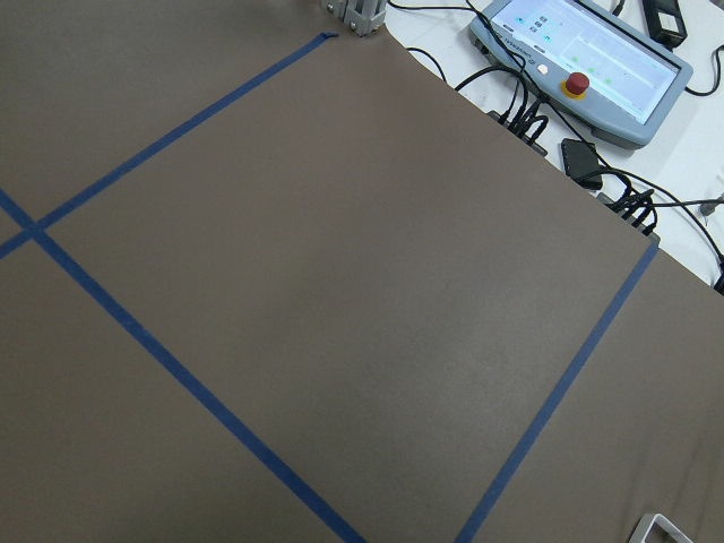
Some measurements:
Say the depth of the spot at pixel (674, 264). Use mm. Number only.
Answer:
520
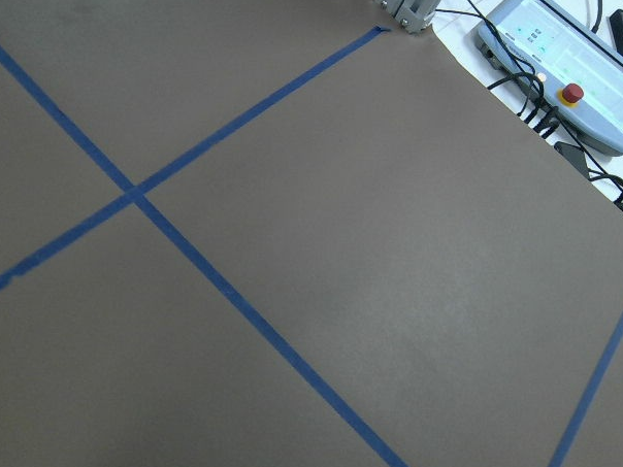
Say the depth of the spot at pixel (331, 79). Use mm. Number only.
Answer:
496
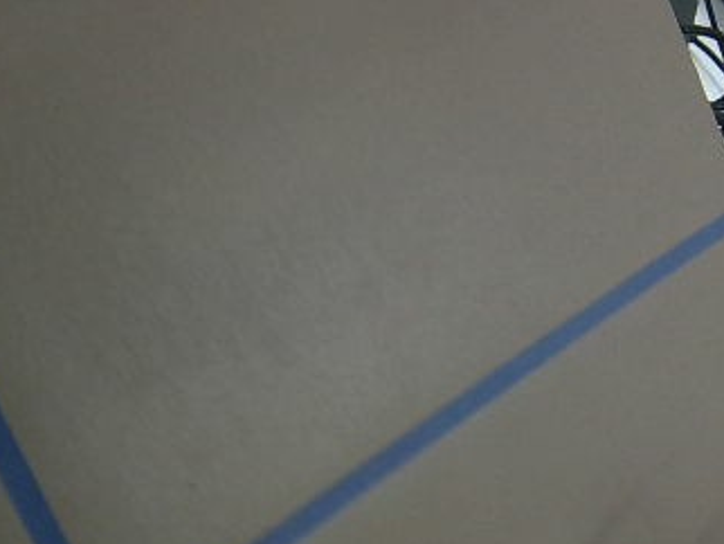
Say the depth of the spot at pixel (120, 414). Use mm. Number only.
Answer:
334
